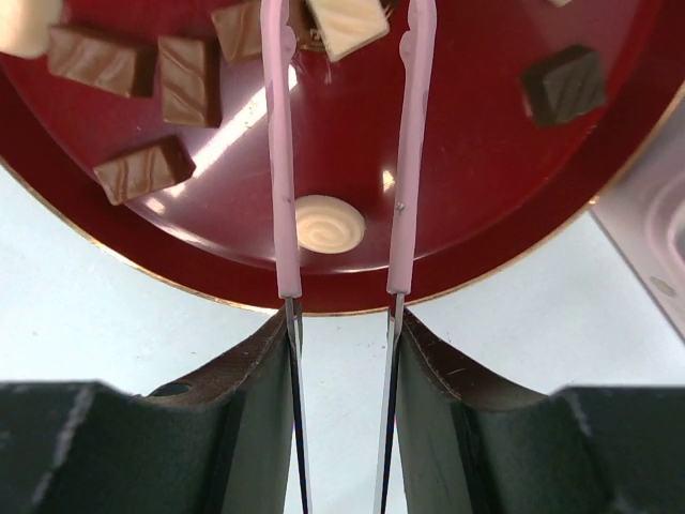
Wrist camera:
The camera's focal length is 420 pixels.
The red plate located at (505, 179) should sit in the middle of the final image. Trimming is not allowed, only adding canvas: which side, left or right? right
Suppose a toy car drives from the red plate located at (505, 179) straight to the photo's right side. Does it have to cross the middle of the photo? no
